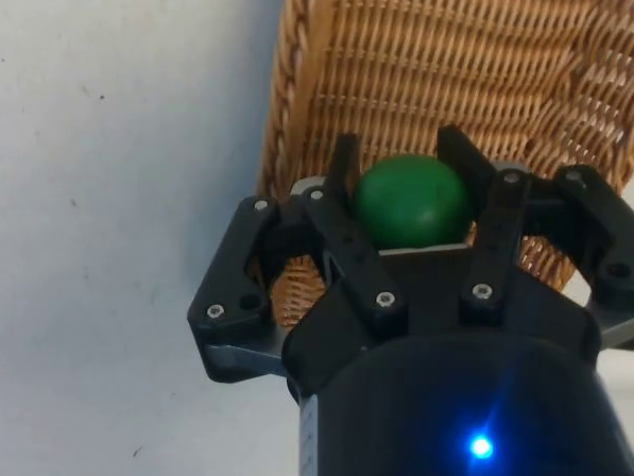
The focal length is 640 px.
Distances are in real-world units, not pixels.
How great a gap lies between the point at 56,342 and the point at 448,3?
1.058ft

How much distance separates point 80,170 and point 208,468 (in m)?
0.310

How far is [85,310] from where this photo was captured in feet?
1.376

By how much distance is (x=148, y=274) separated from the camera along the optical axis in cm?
40.7

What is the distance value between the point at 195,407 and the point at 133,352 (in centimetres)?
7.8

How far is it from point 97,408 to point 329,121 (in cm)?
29.2

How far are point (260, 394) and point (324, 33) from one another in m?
0.303

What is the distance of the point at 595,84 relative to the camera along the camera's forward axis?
1.085 feet

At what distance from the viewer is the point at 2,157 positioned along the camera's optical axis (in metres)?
0.343

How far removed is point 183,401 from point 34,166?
0.728ft

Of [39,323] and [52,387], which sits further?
[52,387]

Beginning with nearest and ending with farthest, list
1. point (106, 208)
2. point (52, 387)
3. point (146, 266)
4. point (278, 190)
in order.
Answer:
point (278, 190) → point (106, 208) → point (146, 266) → point (52, 387)

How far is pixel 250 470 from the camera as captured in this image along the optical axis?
1.853 ft

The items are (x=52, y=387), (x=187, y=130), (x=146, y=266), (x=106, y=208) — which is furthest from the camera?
(x=52, y=387)

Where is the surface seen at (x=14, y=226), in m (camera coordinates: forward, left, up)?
(0.371, 0.172, 0.006)

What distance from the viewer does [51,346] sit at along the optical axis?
1.433 feet

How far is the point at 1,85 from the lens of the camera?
0.319 m

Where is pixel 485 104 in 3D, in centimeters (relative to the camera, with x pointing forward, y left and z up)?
(34.6, -9.0, 7.1)

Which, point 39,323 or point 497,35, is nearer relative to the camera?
point 497,35

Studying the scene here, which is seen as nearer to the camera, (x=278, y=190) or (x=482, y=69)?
(x=278, y=190)

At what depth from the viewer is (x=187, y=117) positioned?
34.1 centimetres

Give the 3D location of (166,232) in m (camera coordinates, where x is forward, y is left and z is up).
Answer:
(0.388, 0.090, 0.003)

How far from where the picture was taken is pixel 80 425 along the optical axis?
1.620 ft
